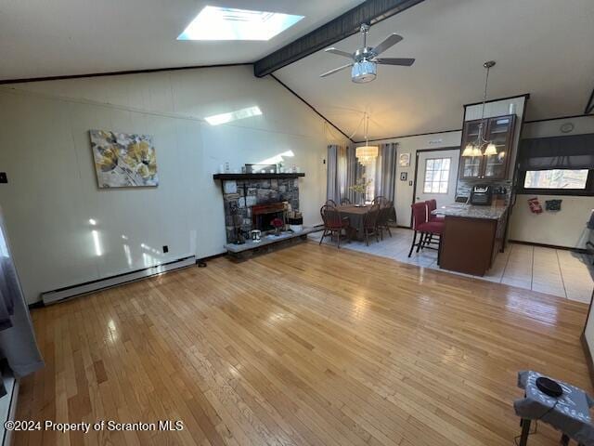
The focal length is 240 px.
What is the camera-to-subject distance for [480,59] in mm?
3471

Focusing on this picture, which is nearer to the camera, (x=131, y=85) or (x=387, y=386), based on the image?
(x=387, y=386)

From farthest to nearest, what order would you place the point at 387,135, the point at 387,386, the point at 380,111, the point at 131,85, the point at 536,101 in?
the point at 387,135 > the point at 380,111 > the point at 536,101 > the point at 131,85 > the point at 387,386

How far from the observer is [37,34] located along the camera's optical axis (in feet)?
5.89

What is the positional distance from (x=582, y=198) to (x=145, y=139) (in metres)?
7.46

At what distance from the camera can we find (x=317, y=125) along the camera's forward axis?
621 cm

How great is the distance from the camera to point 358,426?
1437 millimetres

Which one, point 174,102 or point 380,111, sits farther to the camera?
point 380,111

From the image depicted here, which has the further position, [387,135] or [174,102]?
[387,135]

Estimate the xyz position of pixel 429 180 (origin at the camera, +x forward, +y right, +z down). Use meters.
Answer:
(6.05, 3.35, -1.07)

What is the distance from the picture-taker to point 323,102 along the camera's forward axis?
5574 mm

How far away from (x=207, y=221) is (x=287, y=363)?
3018 millimetres

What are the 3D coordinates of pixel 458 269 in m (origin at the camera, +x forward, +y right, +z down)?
(3.60, 2.44, 0.71)

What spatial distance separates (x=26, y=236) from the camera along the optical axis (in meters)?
2.71

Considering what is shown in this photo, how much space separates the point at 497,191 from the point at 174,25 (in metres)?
5.57

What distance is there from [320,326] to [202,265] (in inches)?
99.8

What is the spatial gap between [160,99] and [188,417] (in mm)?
3890

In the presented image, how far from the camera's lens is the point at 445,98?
453 centimetres

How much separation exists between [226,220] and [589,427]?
4.42m

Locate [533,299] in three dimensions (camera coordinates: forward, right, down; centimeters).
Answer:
(282, 279, 90)

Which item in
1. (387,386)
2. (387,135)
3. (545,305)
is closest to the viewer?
(387,386)

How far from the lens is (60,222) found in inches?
114

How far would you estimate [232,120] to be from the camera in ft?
14.5
